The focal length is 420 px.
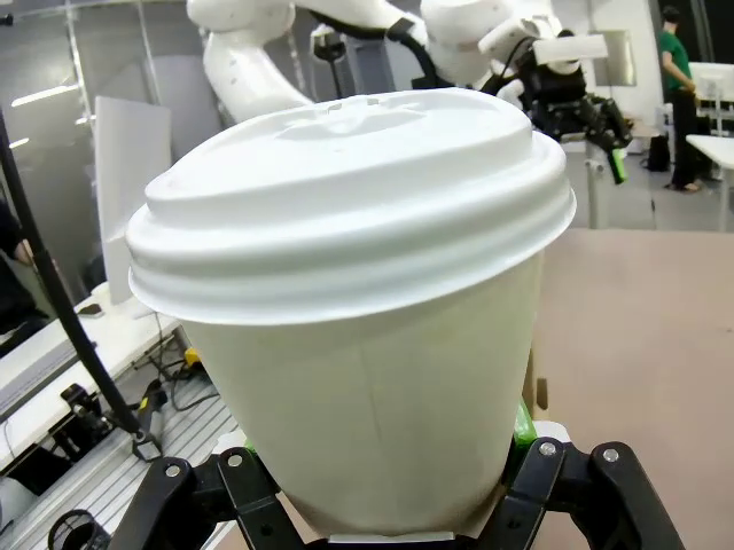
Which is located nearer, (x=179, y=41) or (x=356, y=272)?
(x=356, y=272)

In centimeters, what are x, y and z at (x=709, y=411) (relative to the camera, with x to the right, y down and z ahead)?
(30.6, 11.4, 26.9)

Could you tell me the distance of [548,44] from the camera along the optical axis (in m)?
0.337

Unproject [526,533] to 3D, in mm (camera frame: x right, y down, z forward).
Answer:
(34, 53, 73)

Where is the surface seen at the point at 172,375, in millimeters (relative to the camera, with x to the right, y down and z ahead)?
(-403, 188, 785)

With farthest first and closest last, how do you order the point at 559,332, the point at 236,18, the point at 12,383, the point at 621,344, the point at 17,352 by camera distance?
the point at 17,352 → the point at 12,383 → the point at 236,18 → the point at 559,332 → the point at 621,344

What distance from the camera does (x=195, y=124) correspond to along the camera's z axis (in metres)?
3.413

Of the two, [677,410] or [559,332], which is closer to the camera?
[677,410]

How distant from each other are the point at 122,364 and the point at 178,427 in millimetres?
175

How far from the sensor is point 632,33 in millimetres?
3988

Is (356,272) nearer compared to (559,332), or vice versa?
(356,272)

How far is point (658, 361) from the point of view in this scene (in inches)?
13.75

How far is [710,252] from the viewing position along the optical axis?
500mm

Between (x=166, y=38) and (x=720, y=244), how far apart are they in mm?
4102

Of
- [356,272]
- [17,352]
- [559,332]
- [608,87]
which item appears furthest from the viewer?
[608,87]

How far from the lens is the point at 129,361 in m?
0.706

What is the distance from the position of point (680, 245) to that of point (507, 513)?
0.682 meters

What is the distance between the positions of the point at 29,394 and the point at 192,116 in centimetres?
339.8

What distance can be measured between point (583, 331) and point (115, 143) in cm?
78.5

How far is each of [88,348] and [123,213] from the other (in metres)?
0.344

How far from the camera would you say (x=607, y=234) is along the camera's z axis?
644mm

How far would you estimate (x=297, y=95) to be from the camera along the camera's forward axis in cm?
60.3

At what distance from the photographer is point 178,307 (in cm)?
6.0
